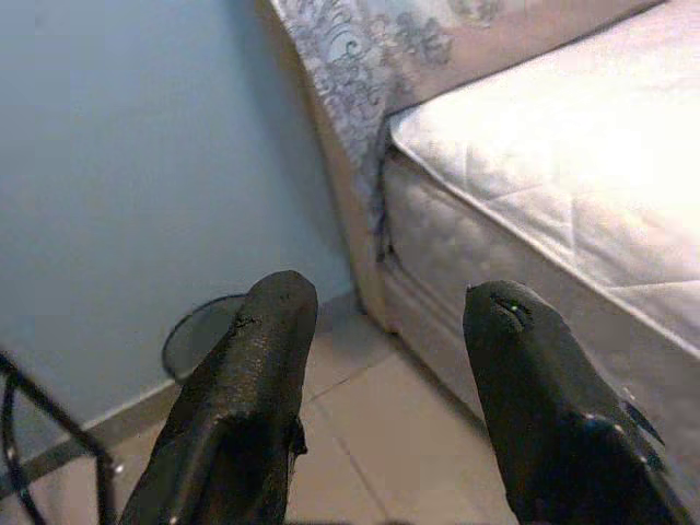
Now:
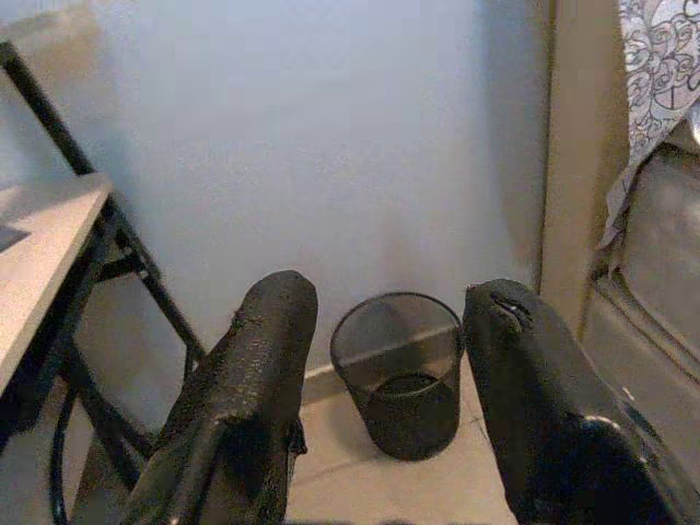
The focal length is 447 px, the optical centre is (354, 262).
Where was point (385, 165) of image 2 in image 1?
[182, 181]
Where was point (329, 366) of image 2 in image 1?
[169, 382]
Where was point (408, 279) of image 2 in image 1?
[231, 284]
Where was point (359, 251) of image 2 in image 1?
[174, 262]
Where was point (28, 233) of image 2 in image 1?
out of view
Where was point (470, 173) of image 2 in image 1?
[267, 181]
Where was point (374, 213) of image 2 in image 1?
[182, 226]
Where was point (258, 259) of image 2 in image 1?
[69, 281]
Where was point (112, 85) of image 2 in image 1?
out of view
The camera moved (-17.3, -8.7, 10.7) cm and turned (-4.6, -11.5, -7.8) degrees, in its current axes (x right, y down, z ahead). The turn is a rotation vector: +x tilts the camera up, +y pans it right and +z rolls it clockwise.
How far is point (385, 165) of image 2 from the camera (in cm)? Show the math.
Same point in image 1: (182, 181)
Lens distortion: small
Corrected for the turn = (182, 181) rotated by (4.6, 11.5, 7.8) degrees = (291, 132)
Parallax in x = 291 − 385 = -94 px
Pixels from centre = 291 − 354 = -63 px
Depth = (focal length × move right − pixels from centre × move ahead) ÷ parallax = (447 × (-17.3) − (-63) × 10.7) ÷ (-94) = (-7733.1 − (-674.1)) ÷ (-94) = -7059 ÷ (-94) = 75.1 cm
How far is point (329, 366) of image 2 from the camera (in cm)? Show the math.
Same point in image 1: (169, 382)
Lens distortion: small
Corrected for the turn = (169, 382) rotated by (4.6, 11.5, 7.8) degrees = (258, 320)
Parallax in x = 258 − 329 = -71 px
Pixels from centre = 258 − 354 = -96 px
Depth = (focal length × move right − pixels from centre × move ahead) ÷ parallax = (447 × (-17.3) − (-96) × 10.7) ÷ (-71) = (-7733.1 − (-1027.2)) ÷ (-71) = -6705.9 ÷ (-71) = 94.4 cm
